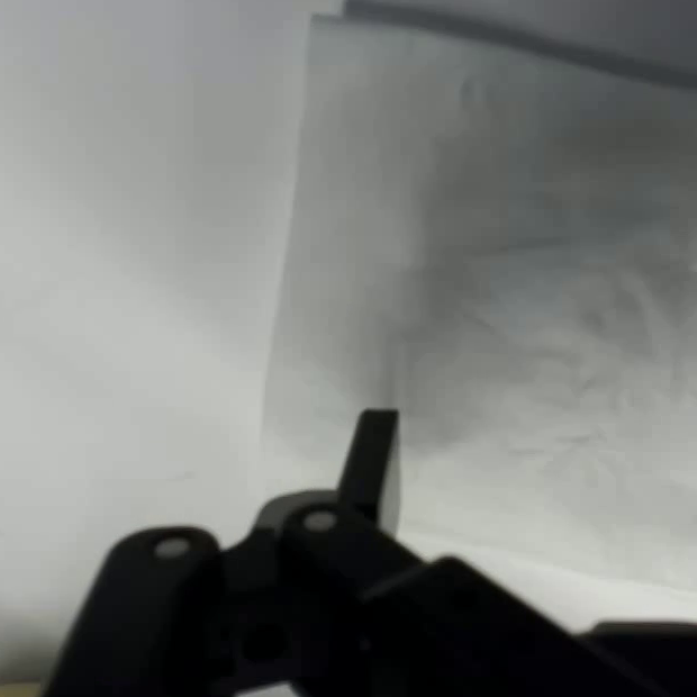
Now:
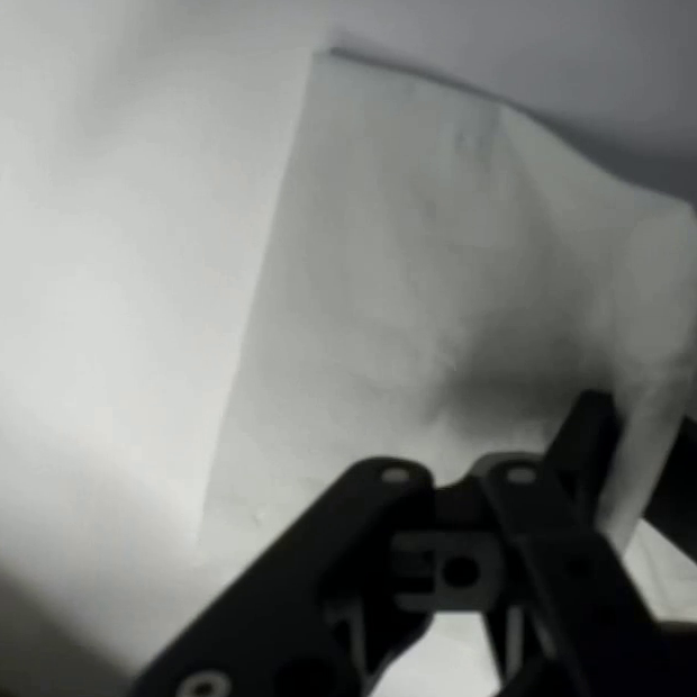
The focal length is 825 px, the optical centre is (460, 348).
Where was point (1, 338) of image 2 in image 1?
[477, 528]
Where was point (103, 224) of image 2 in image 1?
[546, 425]
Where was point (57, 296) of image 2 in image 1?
[517, 488]
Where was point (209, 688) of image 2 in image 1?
on the gripper
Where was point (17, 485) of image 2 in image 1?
hidden
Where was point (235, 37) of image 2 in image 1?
[636, 250]
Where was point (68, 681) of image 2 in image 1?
out of view
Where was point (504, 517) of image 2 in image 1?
on the gripper
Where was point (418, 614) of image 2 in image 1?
on the gripper
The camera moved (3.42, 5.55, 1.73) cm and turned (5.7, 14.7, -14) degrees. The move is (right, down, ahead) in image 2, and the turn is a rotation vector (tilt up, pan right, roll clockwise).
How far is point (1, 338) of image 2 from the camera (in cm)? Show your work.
Match in image 1: (477, 528)
Lens distortion: small
With the camera's turn undone = (477, 528) rotated by (-5.7, -14.7, 14) degrees = (203, 596)
Parallax in y = 596 − 338 = 258 px
Pixels from centre = 596 − 348 = 248 px
Depth = (focal length × move down − pixels from centre × move ahead) ÷ parallax = (825 × 5.55 − 248 × 1.73) ÷ 258 = (4578.75 − 429.04) ÷ 258 = 4149.71 ÷ 258 = 16.1 cm
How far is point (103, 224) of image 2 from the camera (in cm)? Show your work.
Match in image 1: (546, 425)
Lens distortion: small
With the camera's turn undone = (546, 425) rotated by (-5.7, -14.7, 14) degrees = (303, 502)
Parallax in y = 502 − 224 = 278 px
Pixels from centre = 502 − 348 = 154 px
Depth = (focal length × move down − pixels from centre × move ahead) ÷ parallax = (825 × 5.55 − 154 × 1.73) ÷ 278 = (4578.75 − 266.42) ÷ 278 = 4312.33 ÷ 278 = 15.5 cm
